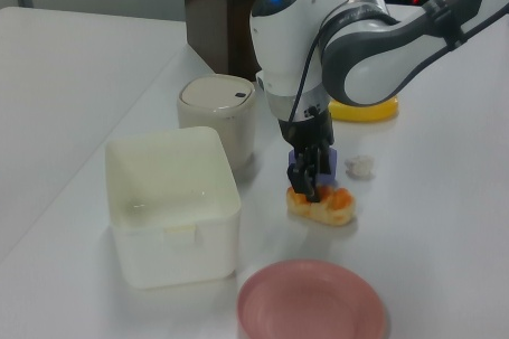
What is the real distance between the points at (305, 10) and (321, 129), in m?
0.19
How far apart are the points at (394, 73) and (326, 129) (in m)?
0.20
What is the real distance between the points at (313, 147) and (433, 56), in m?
0.26
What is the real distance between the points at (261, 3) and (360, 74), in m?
0.16
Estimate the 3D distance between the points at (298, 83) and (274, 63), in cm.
4.6
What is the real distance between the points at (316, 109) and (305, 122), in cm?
3.3
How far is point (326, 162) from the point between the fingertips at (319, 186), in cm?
3.9
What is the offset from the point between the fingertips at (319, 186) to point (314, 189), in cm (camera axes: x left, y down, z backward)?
1.6, 0.5, 4.3
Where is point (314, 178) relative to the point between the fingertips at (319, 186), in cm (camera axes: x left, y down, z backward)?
1.9, -1.3, 6.1
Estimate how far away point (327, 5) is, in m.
0.86
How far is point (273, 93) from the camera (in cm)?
93.8
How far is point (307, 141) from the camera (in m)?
0.99
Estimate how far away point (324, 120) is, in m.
0.98
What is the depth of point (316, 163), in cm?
102.7
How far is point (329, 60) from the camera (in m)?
0.82
